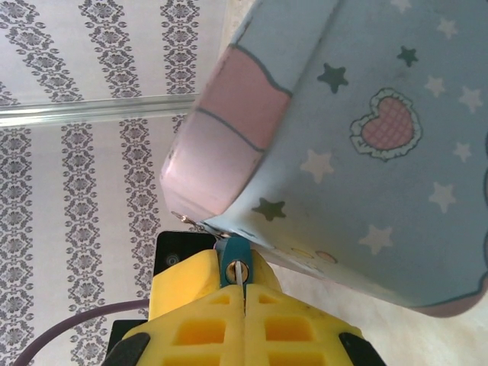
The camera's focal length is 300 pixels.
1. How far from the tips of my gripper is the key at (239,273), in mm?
11
